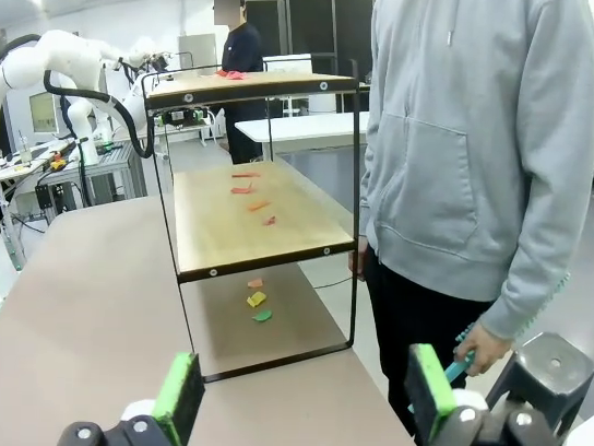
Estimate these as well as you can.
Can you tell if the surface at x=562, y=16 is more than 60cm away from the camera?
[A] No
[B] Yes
A
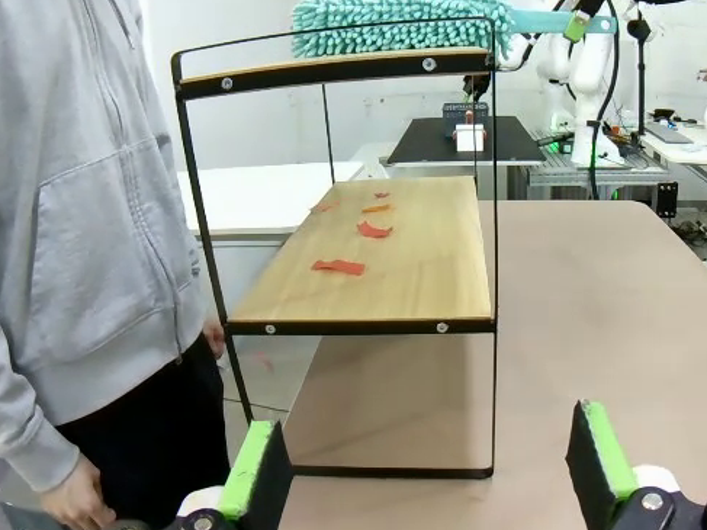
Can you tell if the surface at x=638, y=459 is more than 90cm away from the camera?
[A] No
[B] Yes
A
